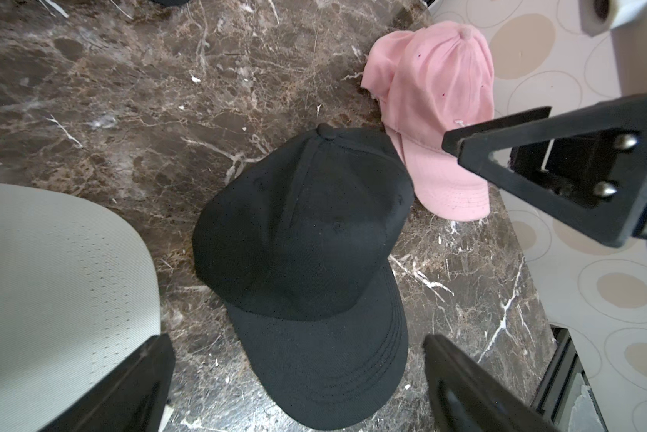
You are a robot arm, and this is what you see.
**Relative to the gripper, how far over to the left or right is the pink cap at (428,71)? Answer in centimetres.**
15.9 cm to the right.

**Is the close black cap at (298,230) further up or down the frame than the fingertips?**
Up.

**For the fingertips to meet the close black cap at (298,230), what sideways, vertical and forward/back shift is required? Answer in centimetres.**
0.1 cm to the right, then 0.2 cm up, then 7.0 cm forward.

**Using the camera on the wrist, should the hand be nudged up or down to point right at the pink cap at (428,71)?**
Up.

